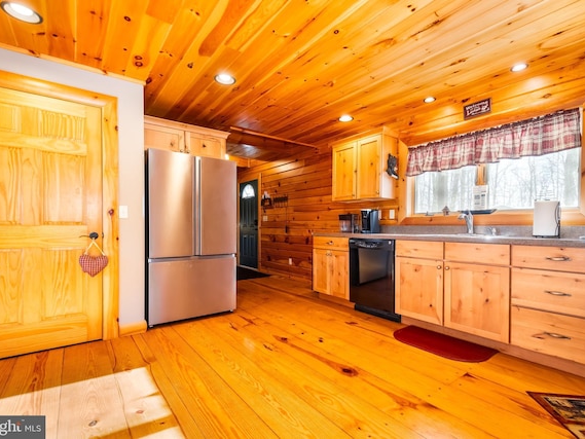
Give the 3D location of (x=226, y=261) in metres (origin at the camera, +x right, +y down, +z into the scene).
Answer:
(-0.73, 0.47, 3.34)

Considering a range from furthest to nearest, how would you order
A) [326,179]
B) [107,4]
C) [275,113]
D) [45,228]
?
[326,179] → [275,113] → [45,228] → [107,4]

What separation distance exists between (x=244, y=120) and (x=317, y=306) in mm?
2550

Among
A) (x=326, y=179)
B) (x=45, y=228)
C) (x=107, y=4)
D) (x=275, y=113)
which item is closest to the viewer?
(x=107, y=4)

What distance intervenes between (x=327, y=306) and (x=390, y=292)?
88cm

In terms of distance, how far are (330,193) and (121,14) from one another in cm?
338

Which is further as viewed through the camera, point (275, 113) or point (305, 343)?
point (275, 113)

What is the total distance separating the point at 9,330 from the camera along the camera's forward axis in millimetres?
2310

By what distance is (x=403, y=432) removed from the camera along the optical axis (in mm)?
1427

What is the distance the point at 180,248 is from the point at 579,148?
12.2ft

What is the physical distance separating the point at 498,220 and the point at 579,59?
1.42 m

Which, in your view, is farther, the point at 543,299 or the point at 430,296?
the point at 430,296

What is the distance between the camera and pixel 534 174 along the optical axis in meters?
2.71

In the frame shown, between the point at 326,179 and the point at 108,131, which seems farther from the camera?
the point at 326,179

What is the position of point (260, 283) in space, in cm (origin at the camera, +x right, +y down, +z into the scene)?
(-53, 108, 504)

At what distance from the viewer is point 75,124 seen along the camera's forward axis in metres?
2.57

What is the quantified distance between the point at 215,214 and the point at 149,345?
1.39 metres

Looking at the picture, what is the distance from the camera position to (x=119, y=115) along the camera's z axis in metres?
2.73

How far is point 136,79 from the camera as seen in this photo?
278 centimetres

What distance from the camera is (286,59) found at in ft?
7.78

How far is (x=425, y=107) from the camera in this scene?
328 centimetres

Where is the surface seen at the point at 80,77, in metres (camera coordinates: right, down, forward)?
(-1.78, -1.20, 2.57)

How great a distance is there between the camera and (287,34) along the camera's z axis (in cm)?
207
